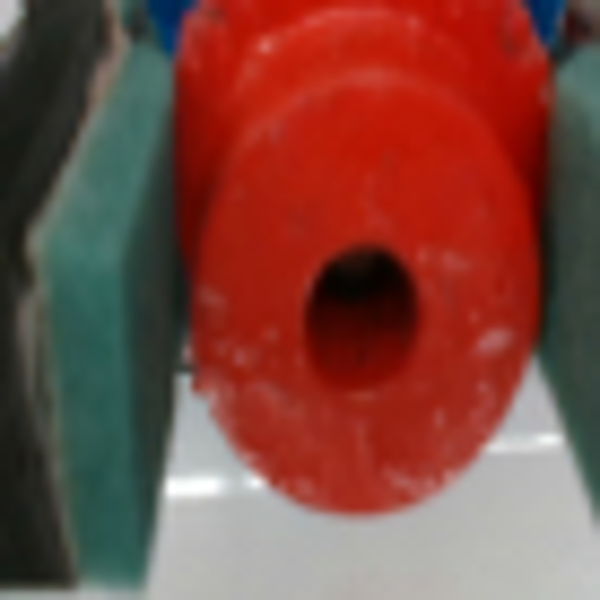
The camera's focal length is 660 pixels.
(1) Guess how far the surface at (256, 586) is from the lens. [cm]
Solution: 37.1
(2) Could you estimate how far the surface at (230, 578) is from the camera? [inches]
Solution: 14.5
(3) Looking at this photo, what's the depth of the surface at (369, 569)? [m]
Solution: 0.369
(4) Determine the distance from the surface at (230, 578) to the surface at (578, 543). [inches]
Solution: 8.3
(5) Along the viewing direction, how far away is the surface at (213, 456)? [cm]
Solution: 34.1
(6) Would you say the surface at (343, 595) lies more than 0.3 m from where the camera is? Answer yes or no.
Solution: yes
